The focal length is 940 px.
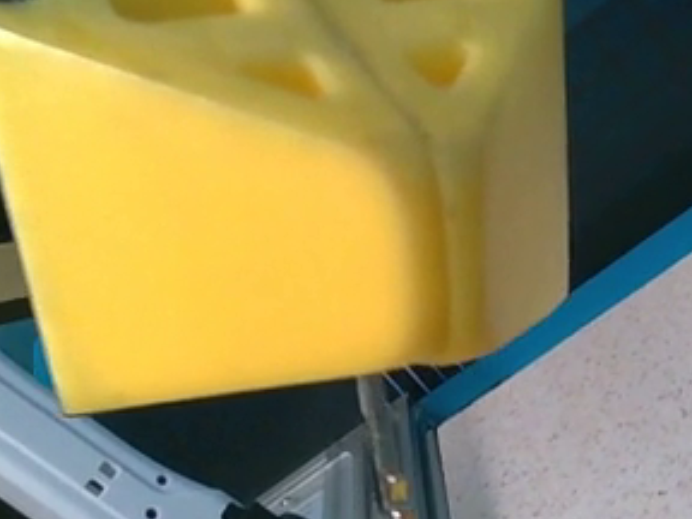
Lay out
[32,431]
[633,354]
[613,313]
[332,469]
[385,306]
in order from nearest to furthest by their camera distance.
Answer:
[385,306]
[32,431]
[633,354]
[613,313]
[332,469]

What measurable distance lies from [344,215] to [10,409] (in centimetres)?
42.9

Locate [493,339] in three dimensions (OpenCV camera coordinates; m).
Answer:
(0.010, 0.006, 0.065)

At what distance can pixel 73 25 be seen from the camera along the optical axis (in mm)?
68

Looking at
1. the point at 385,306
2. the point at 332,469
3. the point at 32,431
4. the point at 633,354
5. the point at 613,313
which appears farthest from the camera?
the point at 332,469

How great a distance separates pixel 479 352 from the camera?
2.55 inches

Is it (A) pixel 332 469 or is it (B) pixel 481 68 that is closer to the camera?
(B) pixel 481 68

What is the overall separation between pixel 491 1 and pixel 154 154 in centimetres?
3.0

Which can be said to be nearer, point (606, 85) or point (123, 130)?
point (123, 130)

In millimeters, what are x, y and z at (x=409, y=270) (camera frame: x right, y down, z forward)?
(4, 1, 61)

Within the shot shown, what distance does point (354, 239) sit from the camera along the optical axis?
6.1 centimetres

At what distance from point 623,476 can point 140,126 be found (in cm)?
52.2

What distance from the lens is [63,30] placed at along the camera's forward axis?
6.8 centimetres

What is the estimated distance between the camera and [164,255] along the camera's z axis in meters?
0.07

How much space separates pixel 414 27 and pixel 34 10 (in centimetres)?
2.8

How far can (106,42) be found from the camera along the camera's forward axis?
6.7 cm

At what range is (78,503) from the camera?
1.461 ft

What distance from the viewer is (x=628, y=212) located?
2.460 ft

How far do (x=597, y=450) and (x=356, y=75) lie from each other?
21.54 inches

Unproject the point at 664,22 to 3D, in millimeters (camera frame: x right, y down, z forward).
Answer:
(237, -176, 695)

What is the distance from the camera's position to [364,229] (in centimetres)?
6.1

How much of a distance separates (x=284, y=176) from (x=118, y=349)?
0.02m

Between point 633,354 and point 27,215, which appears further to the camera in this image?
point 633,354
